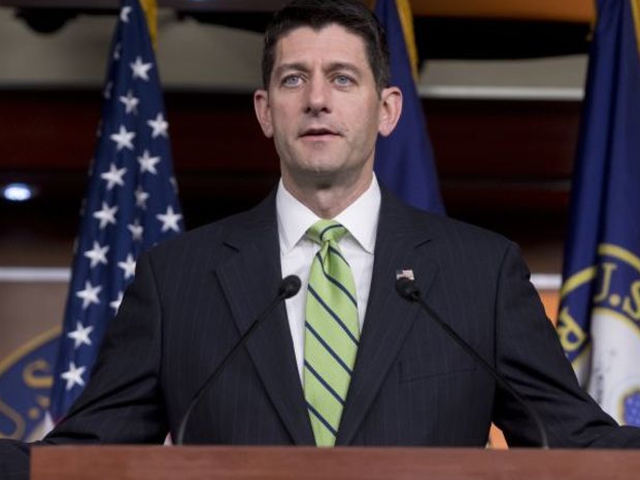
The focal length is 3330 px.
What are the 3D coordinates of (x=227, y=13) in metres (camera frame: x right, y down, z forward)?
(-0.30, -0.74, 10.90)

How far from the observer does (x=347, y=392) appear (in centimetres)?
472

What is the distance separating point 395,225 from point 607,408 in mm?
2831

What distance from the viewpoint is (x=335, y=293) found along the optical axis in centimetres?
489

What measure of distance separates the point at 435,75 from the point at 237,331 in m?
6.54

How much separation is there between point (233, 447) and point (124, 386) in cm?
137

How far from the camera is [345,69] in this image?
17.1 feet

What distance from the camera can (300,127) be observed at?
16.8ft

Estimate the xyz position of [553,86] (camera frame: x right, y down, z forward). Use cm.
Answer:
(81, -53, 1156)

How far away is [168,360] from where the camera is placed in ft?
16.4

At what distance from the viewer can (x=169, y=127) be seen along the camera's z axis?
34.6 feet

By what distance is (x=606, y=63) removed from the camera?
330 inches

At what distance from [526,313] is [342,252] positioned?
298 millimetres

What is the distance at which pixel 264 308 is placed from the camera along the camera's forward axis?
4922mm

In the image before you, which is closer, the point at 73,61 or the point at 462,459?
the point at 462,459

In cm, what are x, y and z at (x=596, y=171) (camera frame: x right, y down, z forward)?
(69, -17, 827)

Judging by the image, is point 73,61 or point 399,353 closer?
point 399,353

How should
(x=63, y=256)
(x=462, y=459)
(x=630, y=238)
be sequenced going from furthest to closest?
(x=63, y=256)
(x=630, y=238)
(x=462, y=459)

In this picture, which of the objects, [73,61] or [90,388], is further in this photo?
[73,61]

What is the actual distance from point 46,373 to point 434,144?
144 centimetres

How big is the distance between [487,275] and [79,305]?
3.20m

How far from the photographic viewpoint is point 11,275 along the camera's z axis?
10897mm

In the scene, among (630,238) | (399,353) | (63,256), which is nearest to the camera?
(399,353)
